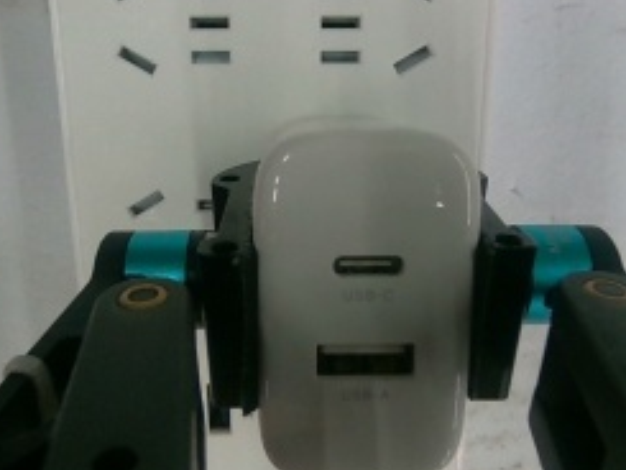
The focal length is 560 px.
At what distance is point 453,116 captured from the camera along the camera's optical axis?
112 mm

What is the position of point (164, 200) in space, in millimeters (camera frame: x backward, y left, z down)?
(-114, 31, -7)

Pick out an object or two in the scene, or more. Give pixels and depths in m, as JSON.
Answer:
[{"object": "white USB charger", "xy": [366, 315], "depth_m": 0.080}]

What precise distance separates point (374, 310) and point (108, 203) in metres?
0.064

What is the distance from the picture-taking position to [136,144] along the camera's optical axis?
111 mm

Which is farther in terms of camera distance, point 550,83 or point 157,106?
point 550,83

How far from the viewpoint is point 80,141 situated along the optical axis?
110 millimetres

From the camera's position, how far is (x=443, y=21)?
0.352ft

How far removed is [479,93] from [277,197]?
0.056 meters

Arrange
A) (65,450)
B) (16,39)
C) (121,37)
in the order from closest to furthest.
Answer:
(65,450), (121,37), (16,39)

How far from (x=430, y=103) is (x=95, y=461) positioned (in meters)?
0.089

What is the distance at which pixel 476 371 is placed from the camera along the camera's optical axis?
8.3 centimetres

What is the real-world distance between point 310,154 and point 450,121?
4.8cm

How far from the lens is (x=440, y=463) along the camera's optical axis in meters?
0.085

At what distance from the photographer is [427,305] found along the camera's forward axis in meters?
0.080

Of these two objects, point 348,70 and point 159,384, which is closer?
point 159,384

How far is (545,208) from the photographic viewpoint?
0.148 meters

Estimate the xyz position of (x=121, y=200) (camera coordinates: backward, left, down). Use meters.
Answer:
(-0.113, 0.039, -0.007)
